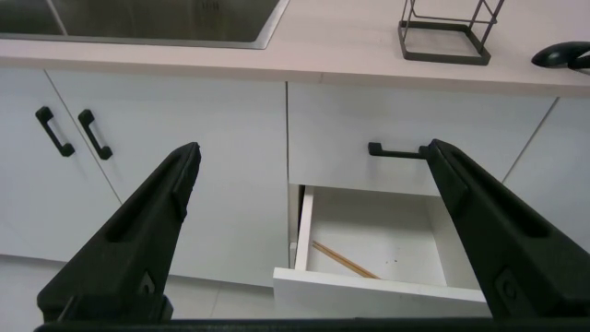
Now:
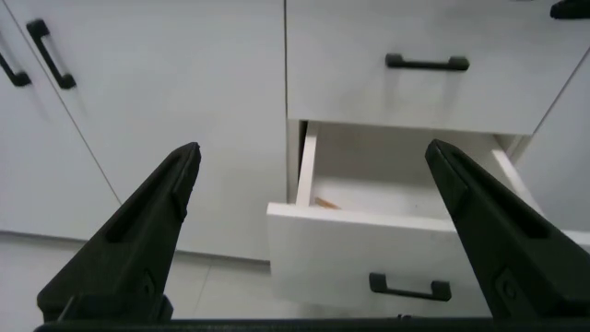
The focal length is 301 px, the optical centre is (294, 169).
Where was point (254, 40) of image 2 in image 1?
[263, 131]
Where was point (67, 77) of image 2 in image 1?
[106, 149]
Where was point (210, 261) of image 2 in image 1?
[219, 285]
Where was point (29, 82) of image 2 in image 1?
[73, 152]
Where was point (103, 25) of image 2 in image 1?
[139, 116]
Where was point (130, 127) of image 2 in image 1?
hidden
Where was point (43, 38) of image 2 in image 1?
[90, 124]
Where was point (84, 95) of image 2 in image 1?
[119, 162]
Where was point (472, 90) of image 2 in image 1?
hidden
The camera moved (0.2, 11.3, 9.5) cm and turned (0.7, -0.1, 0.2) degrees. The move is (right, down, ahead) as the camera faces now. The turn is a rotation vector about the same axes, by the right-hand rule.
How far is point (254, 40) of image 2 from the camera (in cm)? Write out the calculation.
Match in image 1: (263, 131)
Lens distortion: small
With the camera's turn undone = (263, 131) rotated by (-0.7, 0.1, -0.2) degrees = (263, 135)
Parallax in y = 135 - 40 = 95 px
Pixels from centre = 135 - 169 = -34 px
Depth = (focal length * move down - pixels from centre * move ahead) / parallax = (301 * 11.3 - (-34) * 9.5) / 95 = (3401.3 - (-323)) / 95 = 3724.3 / 95 = 39.2 cm
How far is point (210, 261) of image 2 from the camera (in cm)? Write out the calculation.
Match in image 1: (219, 285)
Lens distortion: small
With the camera's turn undone = (219, 285) rotated by (-0.7, 0.1, -0.2) degrees = (220, 289)
Parallax in y = 289 - 261 = 28 px
Pixels from centre = 289 - 169 = 120 px
Depth = (focal length * move down - pixels from centre * move ahead) / parallax = (301 * 11.3 - 120 * 9.5) / 28 = (3401.3 - 1140) / 28 = 2261.3 / 28 = 80.8 cm
